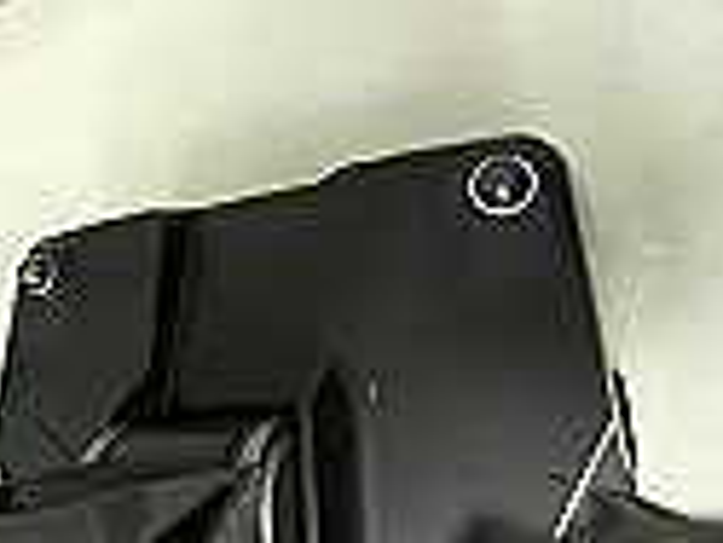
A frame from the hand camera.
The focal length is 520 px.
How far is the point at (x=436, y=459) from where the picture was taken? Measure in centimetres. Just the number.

40.8

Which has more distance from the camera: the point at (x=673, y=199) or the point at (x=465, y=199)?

point at (x=673, y=199)

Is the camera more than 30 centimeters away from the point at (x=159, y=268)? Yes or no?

yes

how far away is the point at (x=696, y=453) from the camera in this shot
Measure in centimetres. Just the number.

60.5

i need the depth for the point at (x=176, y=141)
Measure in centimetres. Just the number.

92.7

